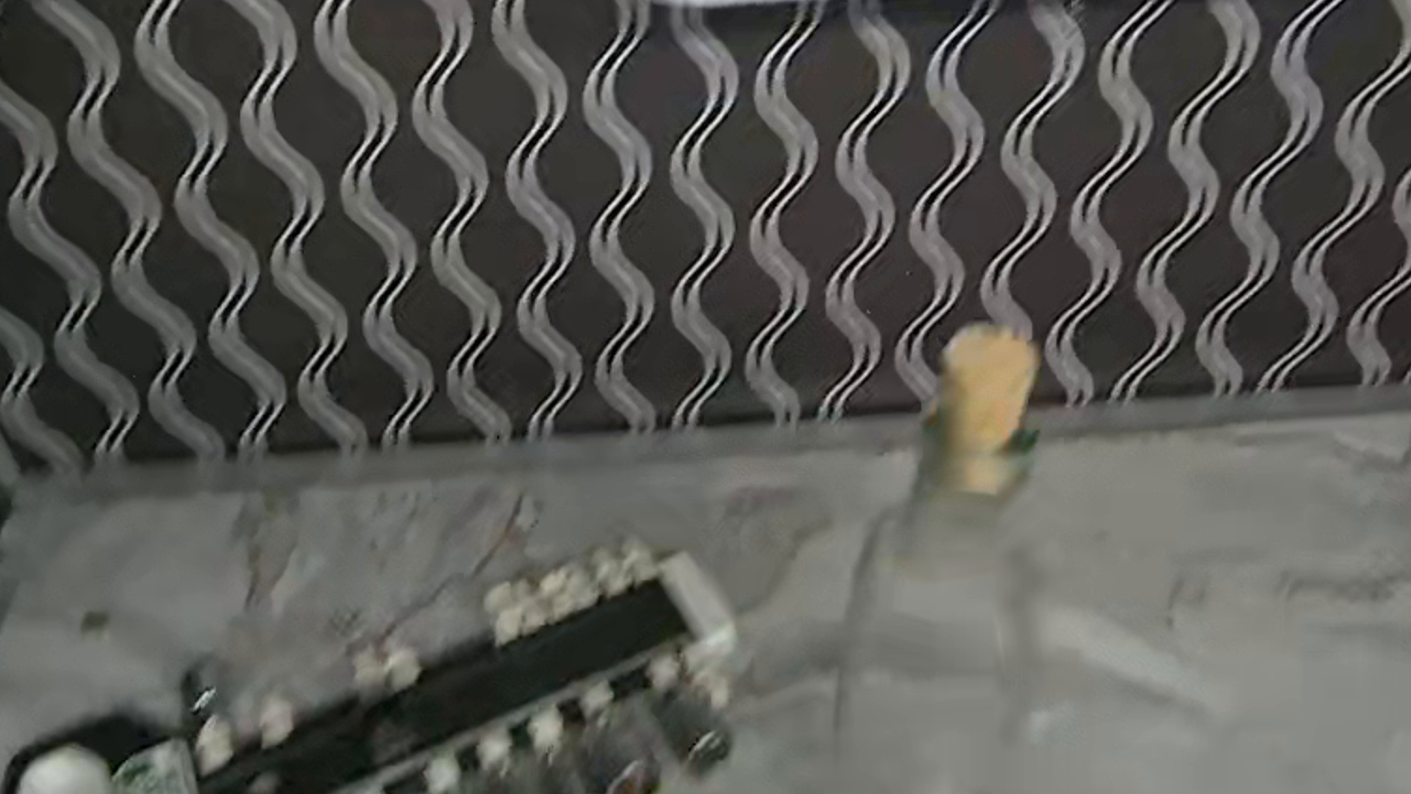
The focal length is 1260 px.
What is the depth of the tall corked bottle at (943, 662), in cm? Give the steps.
Actual span ~ 5.7 cm
Opposite edges: (843, 639), (1037, 685)
Apparent span = sqrt((1037 - 843)**2 + (685 - 639)**2) = 199 px
Distance from the camera = focal length * actual span / apparent span = 1260 * 5.7 / 199 = 36.1 cm
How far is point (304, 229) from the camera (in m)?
0.640
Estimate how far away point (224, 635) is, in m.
0.604
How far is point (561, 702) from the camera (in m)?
0.547
